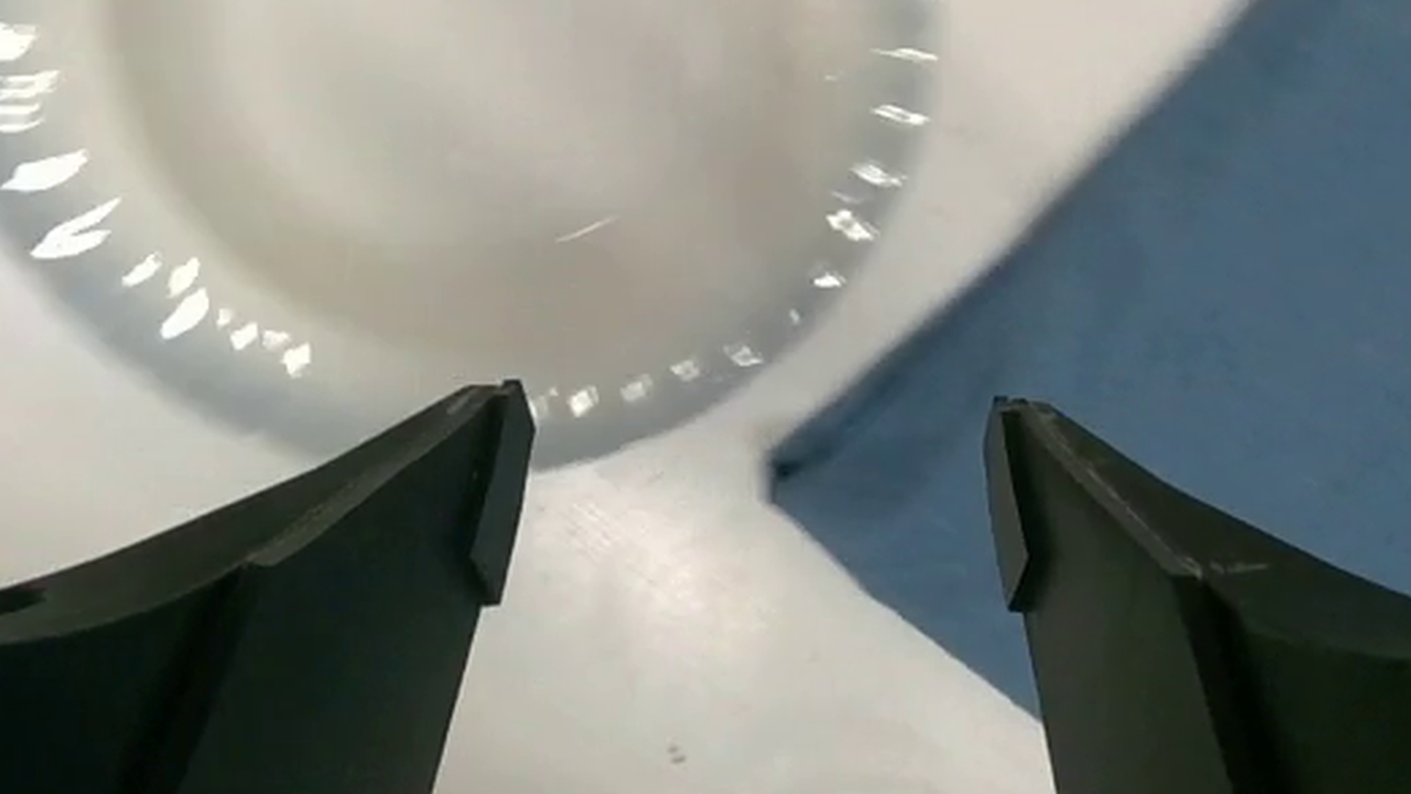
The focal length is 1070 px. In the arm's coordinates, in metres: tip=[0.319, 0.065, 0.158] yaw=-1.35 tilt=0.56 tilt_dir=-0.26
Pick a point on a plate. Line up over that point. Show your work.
Plate: pixel (429, 17)
Going straight down, the gripper lands at: (618, 154)
Offset right in the image ~ -0.044 m
Offset up in the image ~ 0.038 m
Image right, in the arm's axes = (cos(yaw), sin(yaw)) = (cos(-1.35), sin(-1.35)) = (0.219, -0.976)
Image up, in the arm's axes = (-sin(yaw), cos(yaw)) = (0.976, 0.219)
Move = offset right * image right + offset up * image up = -0.044 * (0.219, -0.976) + 0.038 * (0.976, 0.219) = (0.027, 0.051) m
Goal = tip + move = (0.319, 0.065) + (0.027, 0.051) = (0.346, 0.116) m
Distance to move = sqrt(0.027**2 + 0.051**2) = 0.058 m
Already lined up (within 0.02 m)? 0.058 >= 0.02, so no
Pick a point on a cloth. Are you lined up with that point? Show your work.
Cloth: pixel (1350, 294)
Going straight down, the gripper lands at: (618, 154)
Offset right in the image ~ 0.237 m
Offset up in the image ~ -0.059 m
Image right, in the arm's axes = (cos(yaw), sin(yaw)) = (cos(-1.35), sin(-1.35)) = (0.219, -0.976)
Image up, in the arm's axes = (-sin(yaw), cos(yaw)) = (0.976, 0.219)
Move = offset right * image right + offset up * image up = 0.237 * (0.219, -0.976) + (-0.059) * (0.976, 0.219) = (-0.006, -0.244) m
Goal = tip + move = (0.319, 0.065) + (-0.006, -0.244) = (0.313, -0.179) m
Distance to move = sqrt((-0.006)**2 + (-0.244)**2) = 0.244 m
Lined up (within 0.02 m)? 0.244 >= 0.02, so no
